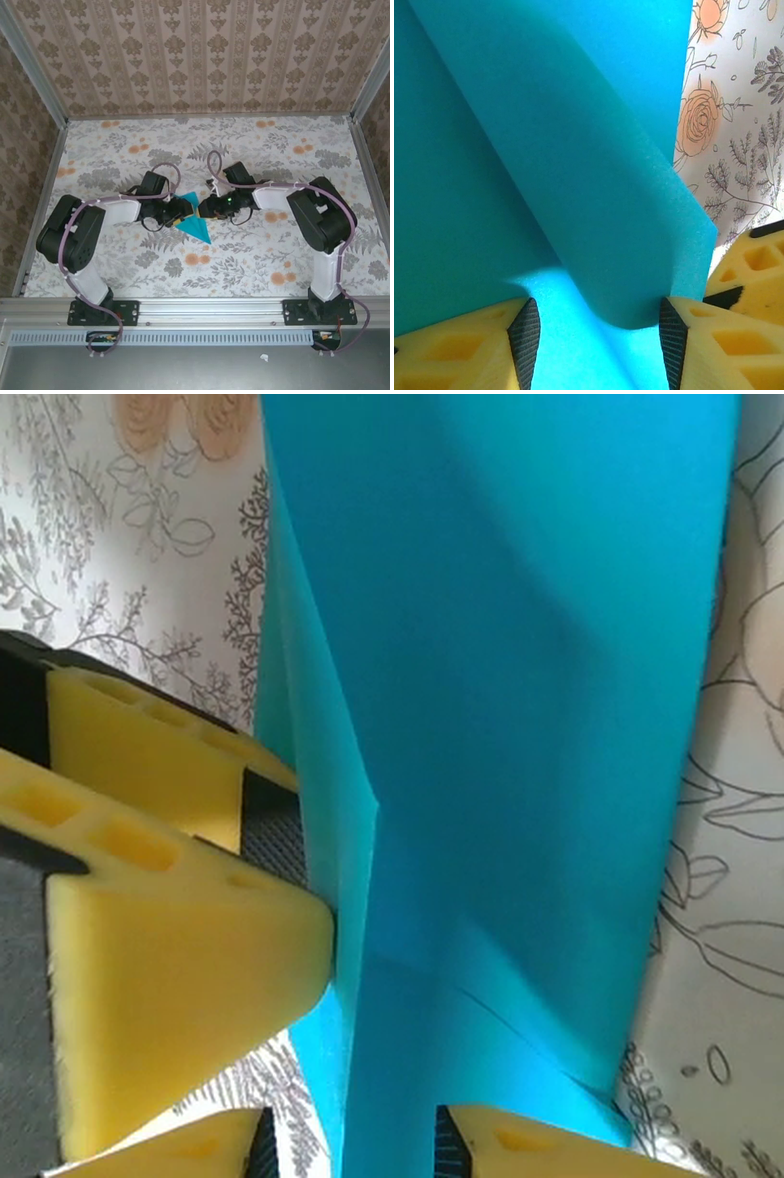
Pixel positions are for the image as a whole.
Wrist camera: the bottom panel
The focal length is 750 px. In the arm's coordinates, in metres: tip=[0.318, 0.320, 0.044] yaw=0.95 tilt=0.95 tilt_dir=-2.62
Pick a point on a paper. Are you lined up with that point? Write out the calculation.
Paper: at (535, 683)
Spot straight below the gripper: (503, 1082)
Gap right in the picture ~ 0.007 m
Gap up in the picture ~ 0.057 m
Picture right, in the arm's axes = (cos(yaw), sin(yaw)) = (cos(0.95), sin(0.95)) = (0.582, 0.813)
Picture up, in the arm's axes = (-sin(yaw), cos(yaw)) = (-0.813, 0.582)
Move = gap right * picture right + gap up * picture up = 0.007 * (0.582, 0.813) + 0.057 * (-0.813, 0.582) = (-0.042, 0.039) m
New position = tip + move = (0.318, 0.320) + (-0.042, 0.039) = (0.276, 0.359) m
Distance to move = sqrt((-0.042)**2 + 0.039**2) = 0.057 m
Lined up (within 0.02 m)? 0.057 >= 0.02, so no
